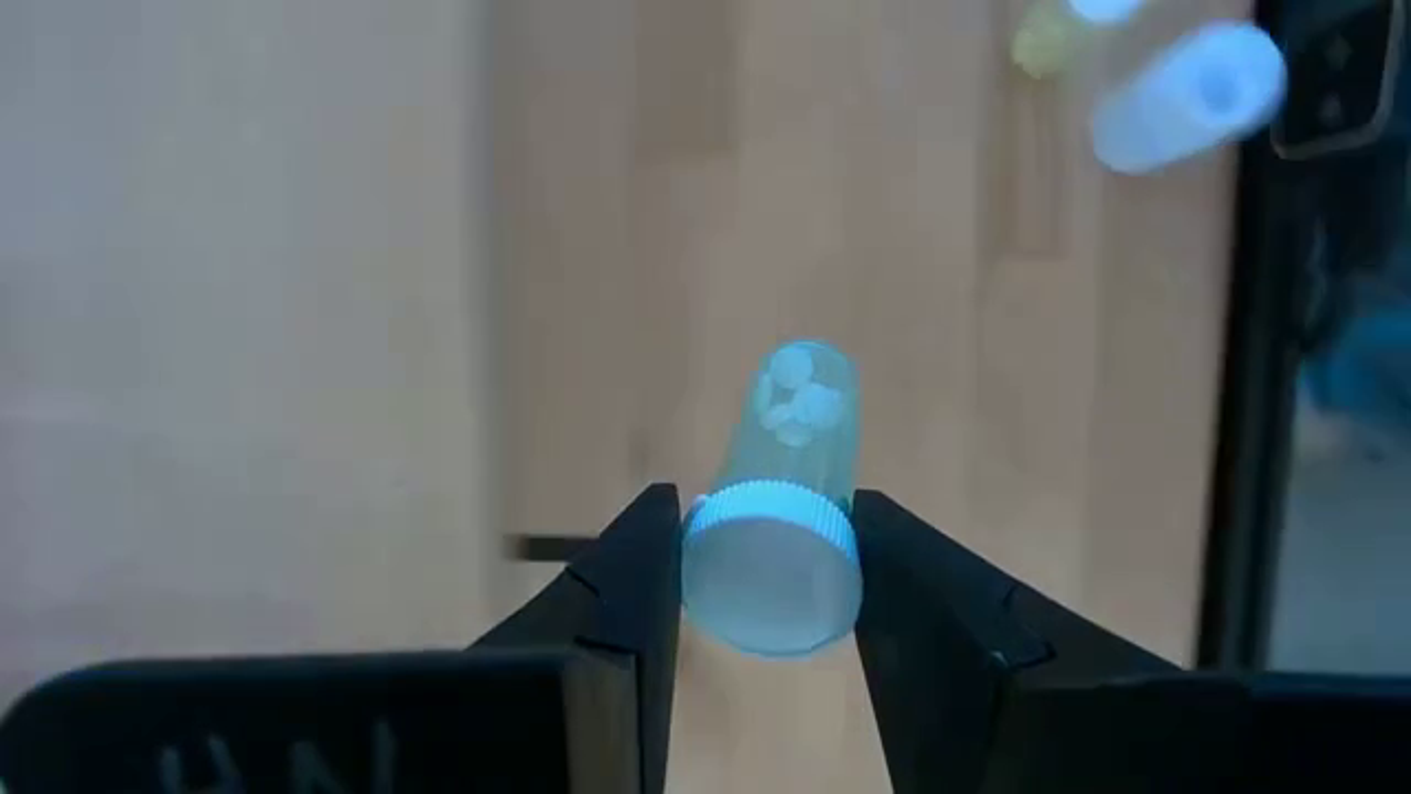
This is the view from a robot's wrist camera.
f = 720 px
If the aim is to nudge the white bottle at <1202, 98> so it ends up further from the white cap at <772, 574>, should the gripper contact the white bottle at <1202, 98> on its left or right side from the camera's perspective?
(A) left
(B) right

A

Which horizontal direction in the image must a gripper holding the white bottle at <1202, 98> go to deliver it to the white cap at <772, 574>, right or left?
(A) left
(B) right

A

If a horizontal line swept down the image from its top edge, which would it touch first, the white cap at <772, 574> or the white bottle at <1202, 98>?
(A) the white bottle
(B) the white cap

A

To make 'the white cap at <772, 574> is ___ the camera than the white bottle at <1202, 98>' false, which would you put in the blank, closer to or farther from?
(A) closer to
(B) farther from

B

